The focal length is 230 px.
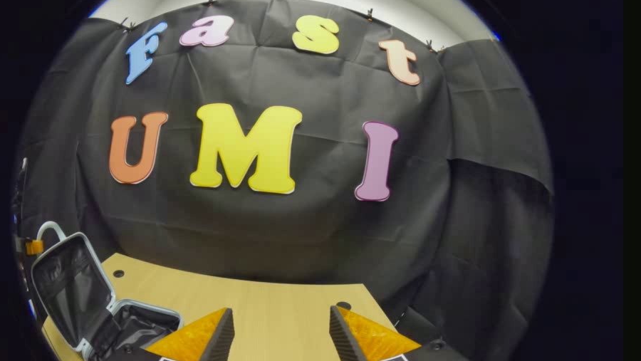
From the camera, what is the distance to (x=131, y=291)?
41.9 cm

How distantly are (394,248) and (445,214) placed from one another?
1.059ft

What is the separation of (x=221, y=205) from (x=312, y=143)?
0.37m

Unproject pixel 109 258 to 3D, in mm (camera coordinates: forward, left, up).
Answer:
(544, 882, -345)

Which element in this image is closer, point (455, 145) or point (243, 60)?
point (243, 60)

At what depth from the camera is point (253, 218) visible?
2.213 ft

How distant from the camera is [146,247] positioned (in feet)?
2.05

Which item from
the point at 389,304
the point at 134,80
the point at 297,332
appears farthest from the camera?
the point at 389,304

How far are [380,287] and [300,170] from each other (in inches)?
25.44

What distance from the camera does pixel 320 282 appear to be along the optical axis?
75.6cm

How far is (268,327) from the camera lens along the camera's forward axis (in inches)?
18.21

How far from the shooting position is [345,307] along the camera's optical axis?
615 millimetres

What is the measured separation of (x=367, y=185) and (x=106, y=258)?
3.920ft

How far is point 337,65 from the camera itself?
0.74 metres

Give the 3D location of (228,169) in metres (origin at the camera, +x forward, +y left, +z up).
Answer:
(0.653, 0.288, 0.044)

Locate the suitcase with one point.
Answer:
(100, 307)

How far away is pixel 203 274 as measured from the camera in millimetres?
666

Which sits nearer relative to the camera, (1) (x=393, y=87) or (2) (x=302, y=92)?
(2) (x=302, y=92)

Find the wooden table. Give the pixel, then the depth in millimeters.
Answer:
(267, 313), 522 millimeters
